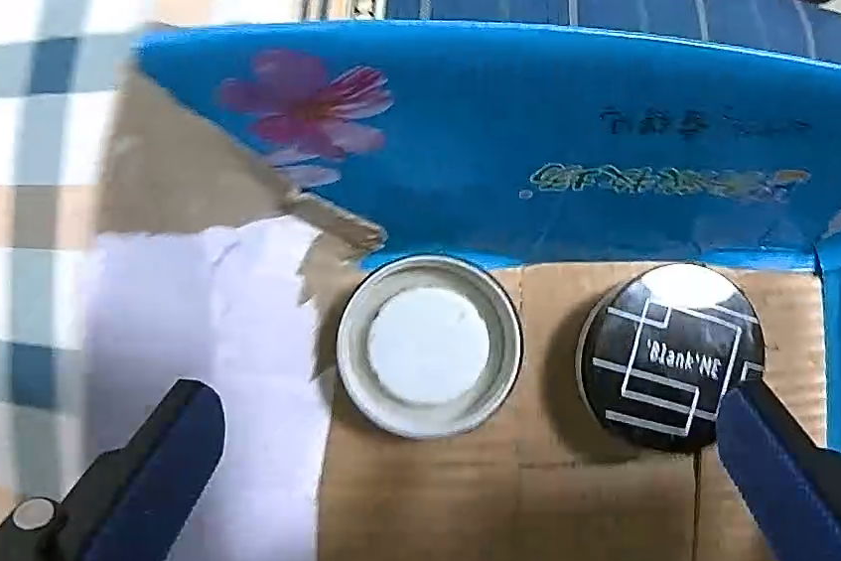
From what you can see, is the silver tin at column 427, row 345 narrow enough to fit between fingers opened to 11 cm?
yes

If the silver tin at column 427, row 345 stays put, which way does the open blue milk carton box at column 712, row 167 go to reach it, right or left?
left

Horizontally in the photo, is the path from the silver tin at column 427, row 345 to the black round tin at column 672, row 355 to the right or to the left?
right

Which way, up or down in the image, would the open blue milk carton box at column 712, row 167 have to slide to end up at the black round tin at column 672, row 355?
down

